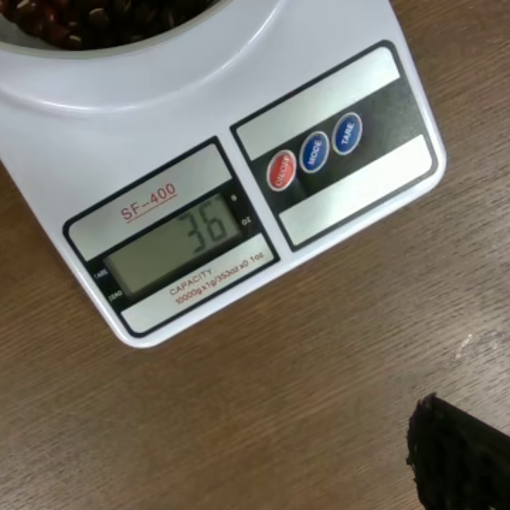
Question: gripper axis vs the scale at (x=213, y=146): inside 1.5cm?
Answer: no

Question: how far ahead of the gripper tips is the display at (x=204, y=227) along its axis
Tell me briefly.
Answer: 9.6cm.

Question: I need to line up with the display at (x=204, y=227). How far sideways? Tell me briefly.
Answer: About 0.1cm to the right.

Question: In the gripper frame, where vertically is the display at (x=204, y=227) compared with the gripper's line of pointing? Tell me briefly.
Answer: Jog 0.3cm up.

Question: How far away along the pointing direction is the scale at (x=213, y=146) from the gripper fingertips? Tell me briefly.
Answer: Looks like 10.2cm.

